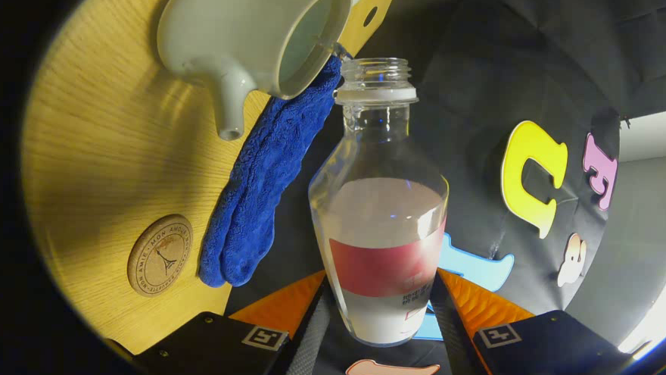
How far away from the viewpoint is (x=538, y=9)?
1.079ft

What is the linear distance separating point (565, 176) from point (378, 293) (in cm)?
83.4

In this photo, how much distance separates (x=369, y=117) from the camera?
7.7 cm

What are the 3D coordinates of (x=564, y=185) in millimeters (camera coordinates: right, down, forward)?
(740, 13, 520)

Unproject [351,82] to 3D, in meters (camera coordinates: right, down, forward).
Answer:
(0.005, -0.040, 0.075)

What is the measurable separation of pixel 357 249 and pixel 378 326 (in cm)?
7.1

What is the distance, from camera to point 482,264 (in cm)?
49.2

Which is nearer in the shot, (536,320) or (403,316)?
(536,320)

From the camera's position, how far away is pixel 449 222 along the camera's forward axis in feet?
1.602

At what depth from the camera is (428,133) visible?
49.7 centimetres

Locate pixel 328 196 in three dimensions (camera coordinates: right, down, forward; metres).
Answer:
(-0.001, 0.004, 0.082)

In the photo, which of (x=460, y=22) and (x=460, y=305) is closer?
(x=460, y=305)

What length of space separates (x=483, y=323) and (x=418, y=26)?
2.166ft

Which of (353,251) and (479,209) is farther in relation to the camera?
(479,209)

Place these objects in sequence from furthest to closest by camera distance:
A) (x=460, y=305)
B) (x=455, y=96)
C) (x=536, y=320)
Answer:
(x=455, y=96) > (x=460, y=305) > (x=536, y=320)

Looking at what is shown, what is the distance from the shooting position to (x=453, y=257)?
0.486m

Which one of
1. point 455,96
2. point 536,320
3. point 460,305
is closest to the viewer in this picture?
point 536,320

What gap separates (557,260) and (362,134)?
936 millimetres

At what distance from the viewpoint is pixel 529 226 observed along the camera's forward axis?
1.684 feet

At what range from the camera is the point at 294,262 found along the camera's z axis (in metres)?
0.478

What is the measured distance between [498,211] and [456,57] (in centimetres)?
45.9

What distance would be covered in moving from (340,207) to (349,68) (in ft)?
0.174

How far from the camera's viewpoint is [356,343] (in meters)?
0.474
